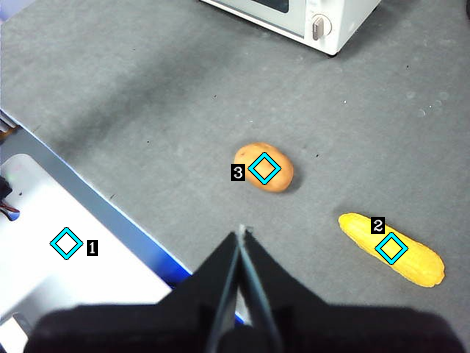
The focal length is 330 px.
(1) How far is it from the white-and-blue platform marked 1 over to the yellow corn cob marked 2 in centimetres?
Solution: 44.6
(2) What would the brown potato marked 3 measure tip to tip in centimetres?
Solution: 9.0
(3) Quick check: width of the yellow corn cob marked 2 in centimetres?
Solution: 4.3
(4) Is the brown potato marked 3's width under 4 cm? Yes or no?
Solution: No.
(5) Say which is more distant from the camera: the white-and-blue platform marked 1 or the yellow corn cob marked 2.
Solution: white-and-blue platform
